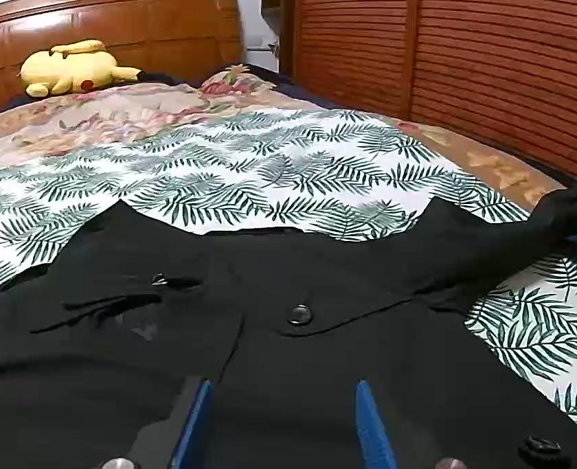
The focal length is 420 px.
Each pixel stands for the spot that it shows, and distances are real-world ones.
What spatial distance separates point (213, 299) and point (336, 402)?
15.7 centimetres

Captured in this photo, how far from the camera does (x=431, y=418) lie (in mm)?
251

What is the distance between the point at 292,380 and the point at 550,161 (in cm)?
76.6

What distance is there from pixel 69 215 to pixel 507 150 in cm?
88.2

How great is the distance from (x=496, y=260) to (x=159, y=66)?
65.31 inches

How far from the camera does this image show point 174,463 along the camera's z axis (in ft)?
0.251

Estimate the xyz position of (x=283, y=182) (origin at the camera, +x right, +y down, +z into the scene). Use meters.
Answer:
(-0.008, -0.081, 0.664)

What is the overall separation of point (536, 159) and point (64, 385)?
919 millimetres

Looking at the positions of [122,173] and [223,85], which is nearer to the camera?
[122,173]

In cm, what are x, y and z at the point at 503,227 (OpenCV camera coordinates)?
(22.7, -1.2, 40.8)

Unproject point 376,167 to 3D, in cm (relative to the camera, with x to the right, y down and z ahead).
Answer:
(14.4, -11.2, 68.5)

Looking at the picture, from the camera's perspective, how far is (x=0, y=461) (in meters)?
0.189

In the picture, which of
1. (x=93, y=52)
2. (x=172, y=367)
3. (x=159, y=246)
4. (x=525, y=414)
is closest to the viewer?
(x=525, y=414)

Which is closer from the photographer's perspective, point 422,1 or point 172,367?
point 172,367

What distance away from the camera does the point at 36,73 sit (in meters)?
1.269

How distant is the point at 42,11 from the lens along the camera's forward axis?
1.371 m

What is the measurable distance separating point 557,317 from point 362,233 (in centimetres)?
25.2

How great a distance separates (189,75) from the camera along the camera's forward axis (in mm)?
1740

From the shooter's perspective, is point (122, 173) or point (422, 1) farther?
point (422, 1)

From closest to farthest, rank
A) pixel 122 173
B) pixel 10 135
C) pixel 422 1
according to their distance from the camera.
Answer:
pixel 122 173
pixel 422 1
pixel 10 135

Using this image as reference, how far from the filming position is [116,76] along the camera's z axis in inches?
57.16

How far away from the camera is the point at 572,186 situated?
623 millimetres

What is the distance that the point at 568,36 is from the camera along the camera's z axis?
2.104ft
